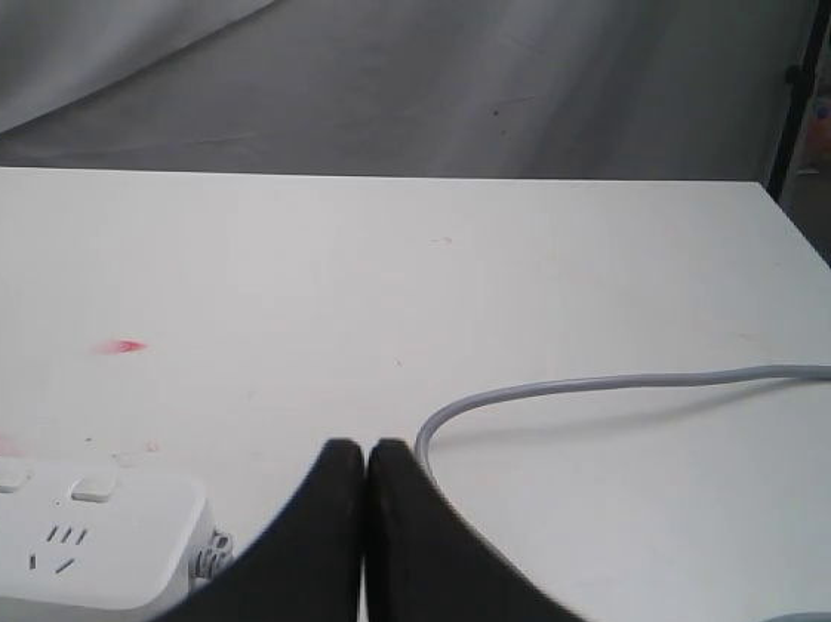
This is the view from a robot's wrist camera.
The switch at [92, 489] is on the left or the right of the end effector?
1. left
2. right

1

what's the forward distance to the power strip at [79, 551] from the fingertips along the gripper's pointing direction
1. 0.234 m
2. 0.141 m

2

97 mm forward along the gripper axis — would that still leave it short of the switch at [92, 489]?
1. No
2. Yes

2

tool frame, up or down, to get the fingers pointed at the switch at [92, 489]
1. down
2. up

1

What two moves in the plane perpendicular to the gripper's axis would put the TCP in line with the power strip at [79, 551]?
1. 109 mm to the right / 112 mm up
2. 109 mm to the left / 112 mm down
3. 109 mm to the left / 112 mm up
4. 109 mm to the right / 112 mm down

2

